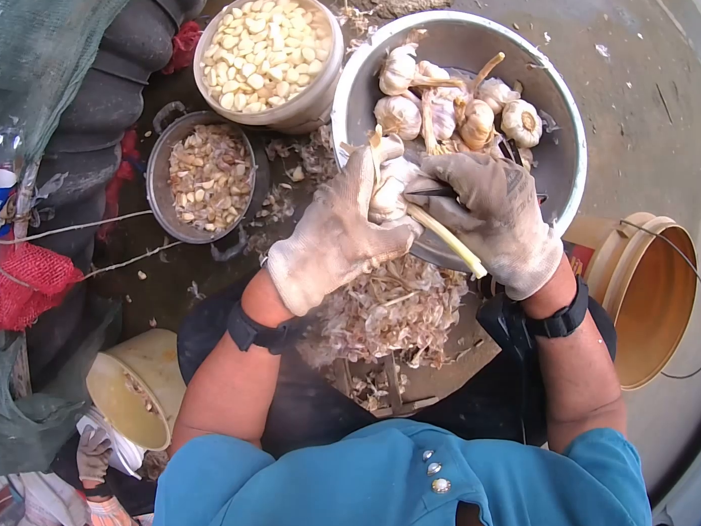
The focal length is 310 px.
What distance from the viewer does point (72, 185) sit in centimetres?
34.2

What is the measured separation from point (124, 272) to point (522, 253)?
1.059 meters

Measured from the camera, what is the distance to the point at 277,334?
24.9 centimetres

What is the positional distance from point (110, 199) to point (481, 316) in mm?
938

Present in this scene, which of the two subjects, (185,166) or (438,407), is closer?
(438,407)

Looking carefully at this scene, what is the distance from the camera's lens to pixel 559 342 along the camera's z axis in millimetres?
220

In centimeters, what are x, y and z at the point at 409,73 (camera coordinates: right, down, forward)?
(7.5, -22.1, 30.9)

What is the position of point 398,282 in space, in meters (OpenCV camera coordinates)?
(0.099, 0.040, 0.630)

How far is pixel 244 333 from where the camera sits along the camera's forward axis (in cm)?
23.2

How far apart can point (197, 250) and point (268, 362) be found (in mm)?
628

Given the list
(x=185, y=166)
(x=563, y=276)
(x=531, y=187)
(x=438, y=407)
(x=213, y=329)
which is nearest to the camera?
(x=531, y=187)

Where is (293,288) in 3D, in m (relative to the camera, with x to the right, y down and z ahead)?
(-0.042, 0.019, 0.226)

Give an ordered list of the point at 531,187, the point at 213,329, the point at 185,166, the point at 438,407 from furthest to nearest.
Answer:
the point at 185,166, the point at 438,407, the point at 213,329, the point at 531,187

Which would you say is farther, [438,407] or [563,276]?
[438,407]

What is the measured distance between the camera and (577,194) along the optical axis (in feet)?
0.949

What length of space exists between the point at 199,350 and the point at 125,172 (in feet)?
2.390

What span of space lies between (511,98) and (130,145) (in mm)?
910

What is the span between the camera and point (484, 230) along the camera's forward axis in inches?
7.94

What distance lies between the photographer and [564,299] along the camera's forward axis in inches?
8.20

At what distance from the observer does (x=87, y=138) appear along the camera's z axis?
33.1 cm

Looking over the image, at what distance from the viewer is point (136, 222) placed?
74.8 cm

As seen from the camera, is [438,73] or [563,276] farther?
[438,73]

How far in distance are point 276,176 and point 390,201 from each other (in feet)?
1.685
